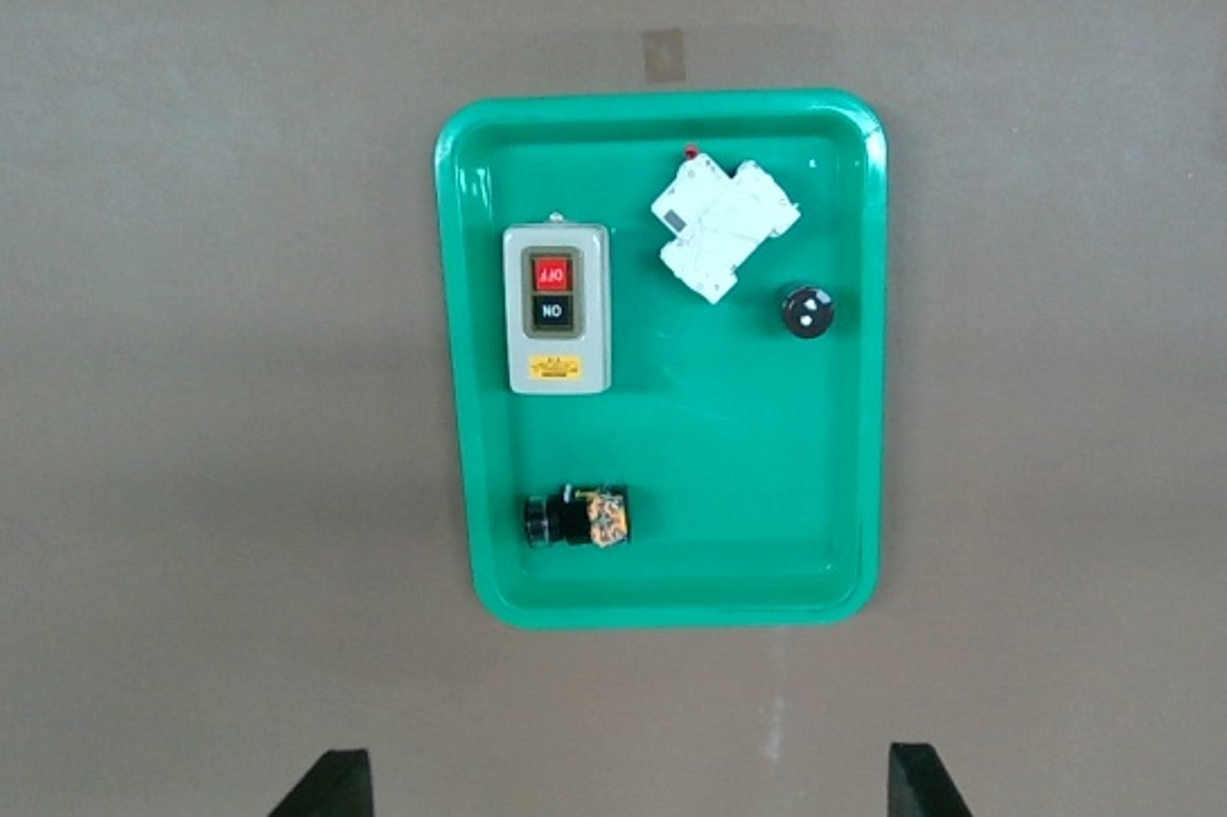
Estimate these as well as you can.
The physical width of the green tray comes out to 10.3 inches.
